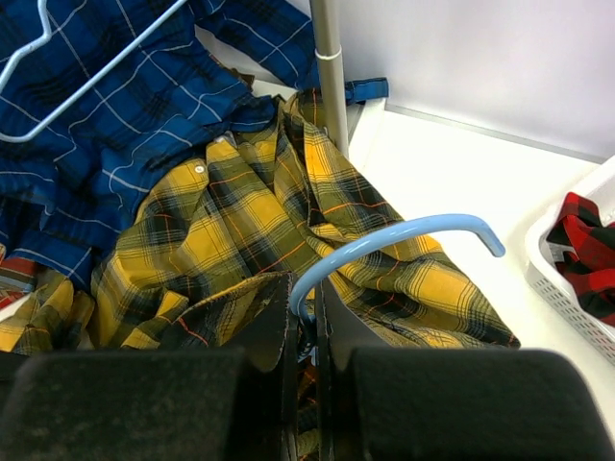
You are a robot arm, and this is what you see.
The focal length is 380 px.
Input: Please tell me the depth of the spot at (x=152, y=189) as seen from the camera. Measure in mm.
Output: 488 millimetres.
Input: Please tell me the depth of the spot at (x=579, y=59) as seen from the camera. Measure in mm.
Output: 463 millimetres.
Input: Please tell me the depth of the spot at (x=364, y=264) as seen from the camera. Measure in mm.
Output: 426 millimetres.
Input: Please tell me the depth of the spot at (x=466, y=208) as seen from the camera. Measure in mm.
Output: 545 millimetres.
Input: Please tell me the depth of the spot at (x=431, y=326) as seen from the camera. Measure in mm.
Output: 363 millimetres.
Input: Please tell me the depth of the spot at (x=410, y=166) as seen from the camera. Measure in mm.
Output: 582 millimetres.
